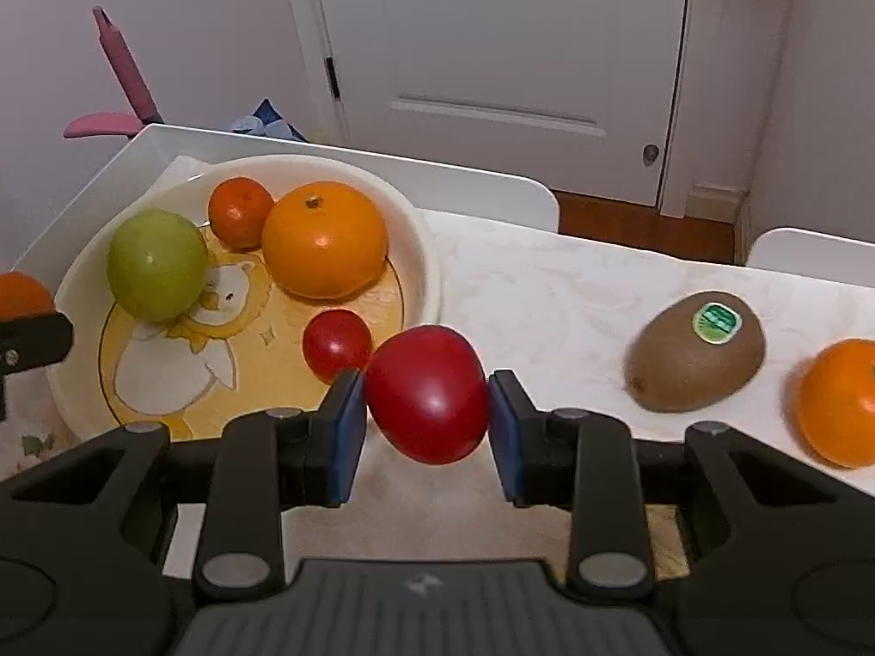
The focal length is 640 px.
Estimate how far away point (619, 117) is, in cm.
124.7
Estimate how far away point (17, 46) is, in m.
0.708
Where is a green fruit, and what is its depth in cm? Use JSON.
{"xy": [157, 253], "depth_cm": 28.7}
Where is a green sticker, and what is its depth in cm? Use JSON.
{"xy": [716, 322], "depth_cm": 24.6}
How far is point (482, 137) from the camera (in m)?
1.411
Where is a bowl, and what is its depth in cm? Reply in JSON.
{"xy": [124, 370], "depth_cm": 29.4}
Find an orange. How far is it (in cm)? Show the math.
Pixel: (325, 242)
Edges: (262, 241), (387, 241)
Size in pixels = 387 - 262 = 125 px
Physical size: about 5.9 cm
Depth = focal length * physical size / size in pixels = 640 * 5.9 / 125 = 30.2 cm
